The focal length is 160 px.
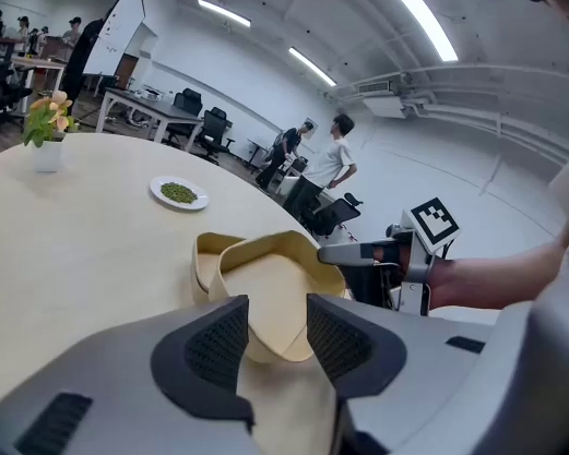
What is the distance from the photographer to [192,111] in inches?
95.76

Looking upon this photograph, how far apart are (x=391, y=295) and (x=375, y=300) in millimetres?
45

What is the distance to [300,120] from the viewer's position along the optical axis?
14.209 ft

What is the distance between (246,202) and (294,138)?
3.203 m

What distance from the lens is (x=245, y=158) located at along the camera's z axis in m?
4.631

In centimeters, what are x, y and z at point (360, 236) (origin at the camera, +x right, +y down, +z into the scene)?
(133.1, 16.4, 274.2)

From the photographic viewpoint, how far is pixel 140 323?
5.8 cm

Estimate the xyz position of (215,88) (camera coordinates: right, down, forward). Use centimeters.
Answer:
(-184.6, -376.3, 335.8)

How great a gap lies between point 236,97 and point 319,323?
5.231 meters

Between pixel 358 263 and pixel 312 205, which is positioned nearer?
pixel 358 263

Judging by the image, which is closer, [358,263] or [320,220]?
[358,263]

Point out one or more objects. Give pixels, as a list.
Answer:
- small flower pot (45, 131)

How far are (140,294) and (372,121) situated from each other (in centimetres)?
485.2

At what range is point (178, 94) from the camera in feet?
6.869

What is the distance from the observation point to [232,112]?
3841 mm

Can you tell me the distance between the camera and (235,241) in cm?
31.2

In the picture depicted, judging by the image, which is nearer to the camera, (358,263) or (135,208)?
(358,263)

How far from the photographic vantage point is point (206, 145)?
2631 mm
